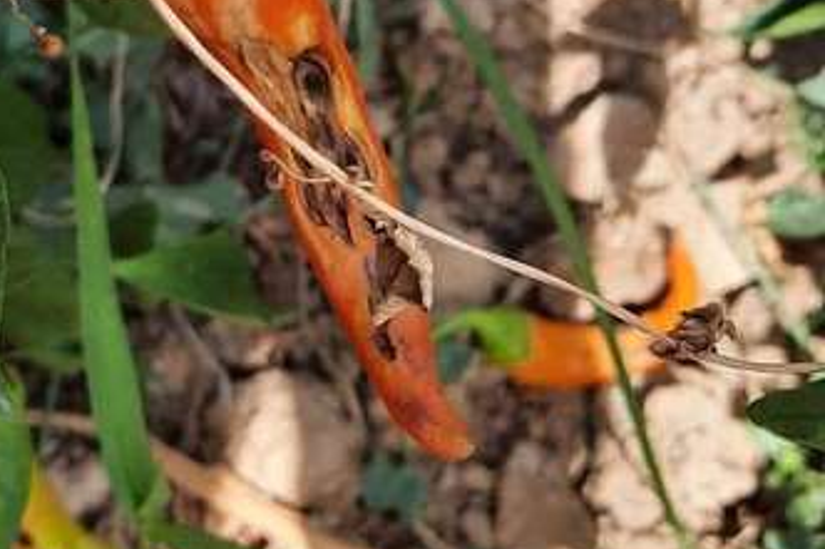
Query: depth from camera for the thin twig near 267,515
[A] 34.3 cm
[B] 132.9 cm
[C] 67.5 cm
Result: [C] 67.5 cm
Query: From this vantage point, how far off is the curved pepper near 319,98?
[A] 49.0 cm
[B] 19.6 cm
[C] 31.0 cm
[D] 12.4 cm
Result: [A] 49.0 cm
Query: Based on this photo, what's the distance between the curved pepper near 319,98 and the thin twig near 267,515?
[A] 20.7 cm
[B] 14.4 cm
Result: [A] 20.7 cm
